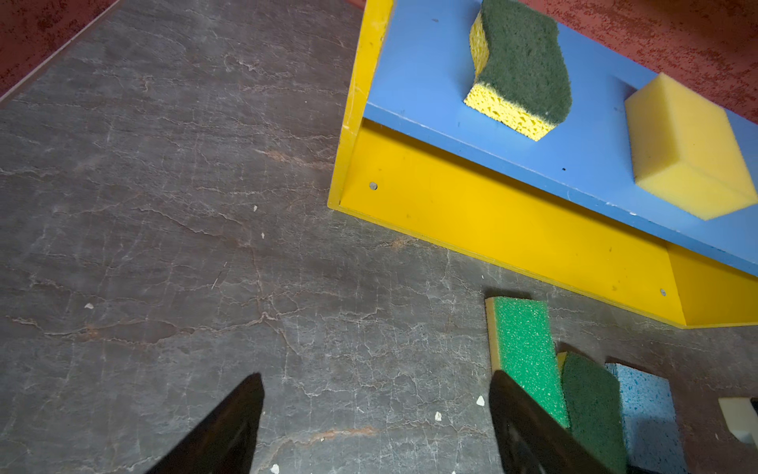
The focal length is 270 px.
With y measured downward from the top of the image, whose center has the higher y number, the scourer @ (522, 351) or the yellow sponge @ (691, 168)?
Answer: the scourer
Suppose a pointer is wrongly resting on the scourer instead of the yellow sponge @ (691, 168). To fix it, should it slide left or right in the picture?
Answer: right
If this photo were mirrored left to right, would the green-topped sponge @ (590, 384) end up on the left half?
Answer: yes
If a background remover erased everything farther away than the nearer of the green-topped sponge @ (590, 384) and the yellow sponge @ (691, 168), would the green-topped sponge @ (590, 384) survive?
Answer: no
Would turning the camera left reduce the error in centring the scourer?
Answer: no
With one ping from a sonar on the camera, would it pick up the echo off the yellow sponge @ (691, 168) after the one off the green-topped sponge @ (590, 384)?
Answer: no
